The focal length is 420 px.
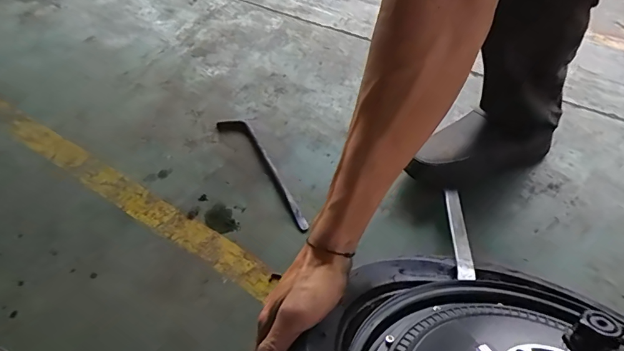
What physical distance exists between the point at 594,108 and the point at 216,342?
75.5cm

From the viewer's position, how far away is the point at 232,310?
1.822ft

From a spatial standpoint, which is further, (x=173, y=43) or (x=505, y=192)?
(x=173, y=43)

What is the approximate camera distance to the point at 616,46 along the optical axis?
897 mm

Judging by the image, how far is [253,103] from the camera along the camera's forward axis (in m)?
0.82

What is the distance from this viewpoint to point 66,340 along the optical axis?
1.730 ft

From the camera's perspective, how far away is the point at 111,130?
78.8 cm

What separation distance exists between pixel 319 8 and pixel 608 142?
0.69 metres

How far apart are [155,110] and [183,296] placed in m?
0.38

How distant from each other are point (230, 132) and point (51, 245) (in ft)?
1.09

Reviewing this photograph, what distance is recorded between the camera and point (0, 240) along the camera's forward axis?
0.63m

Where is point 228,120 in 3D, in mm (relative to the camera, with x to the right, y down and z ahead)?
(-157, -102, 794)

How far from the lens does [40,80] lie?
89.8 centimetres

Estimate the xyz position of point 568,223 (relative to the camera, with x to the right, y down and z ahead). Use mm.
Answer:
(371, 70, 614)

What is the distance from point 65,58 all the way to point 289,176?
0.62m

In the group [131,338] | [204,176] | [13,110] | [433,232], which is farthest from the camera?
[13,110]

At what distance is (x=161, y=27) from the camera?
39.73 inches

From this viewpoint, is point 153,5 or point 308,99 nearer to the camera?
point 308,99

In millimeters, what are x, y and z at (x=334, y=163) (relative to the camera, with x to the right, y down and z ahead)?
(37, -19, 715)

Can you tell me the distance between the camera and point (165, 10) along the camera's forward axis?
1.06 metres

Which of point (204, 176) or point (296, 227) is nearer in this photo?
point (296, 227)

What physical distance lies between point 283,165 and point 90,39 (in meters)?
0.61

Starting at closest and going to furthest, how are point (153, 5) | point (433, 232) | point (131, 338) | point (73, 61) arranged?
point (131, 338)
point (433, 232)
point (73, 61)
point (153, 5)
